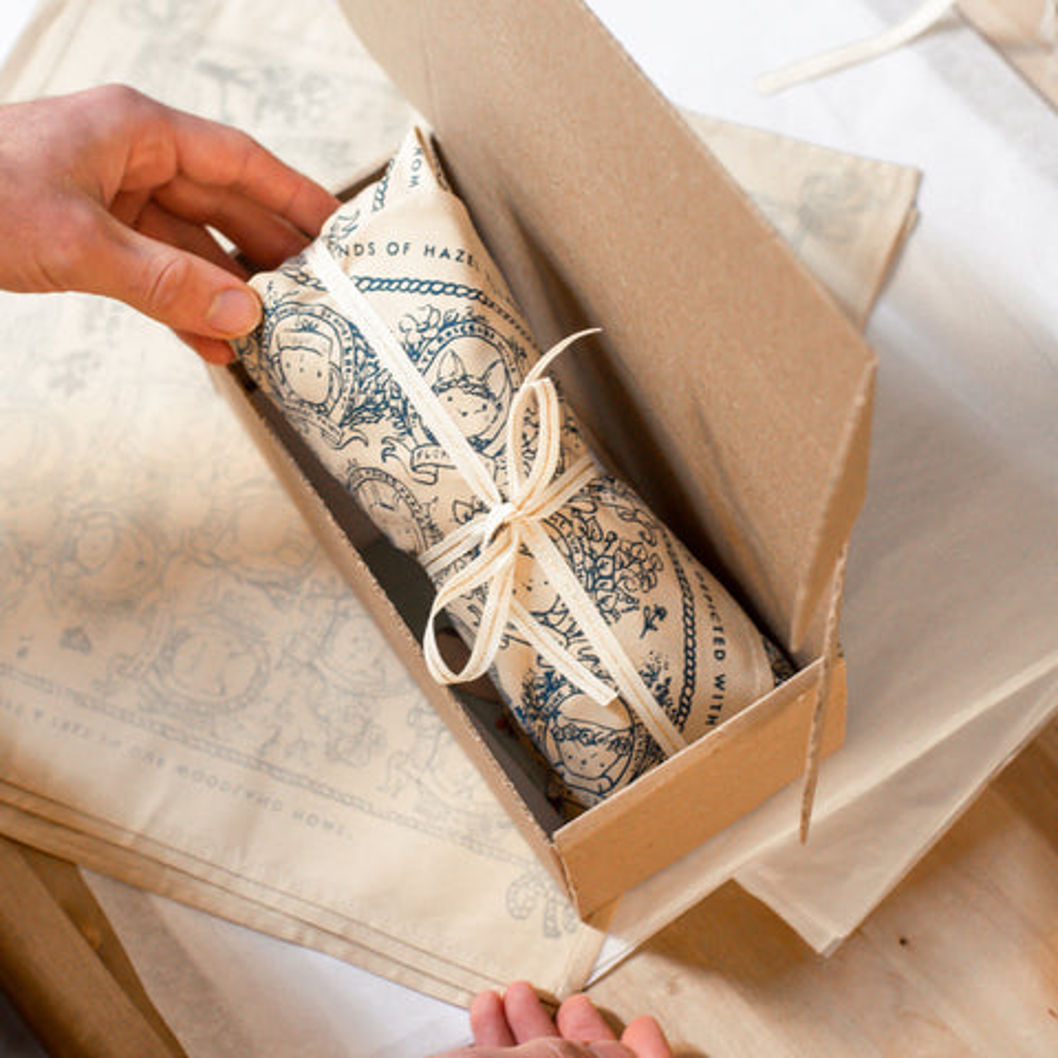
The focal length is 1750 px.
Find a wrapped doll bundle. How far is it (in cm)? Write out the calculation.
Position in the image: (494, 488)
Edges: (329, 223), (673, 752)
Span in the image = √((673 - 329)² + (752 - 223)²) = 631 px
Real span ≈ 22.0 cm
Depth = focal length × real span / span in the image = 1750 × 22.0 / 631 = 61.0 cm
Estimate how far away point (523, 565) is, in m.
0.60
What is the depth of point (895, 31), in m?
0.72
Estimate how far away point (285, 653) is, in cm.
73.9
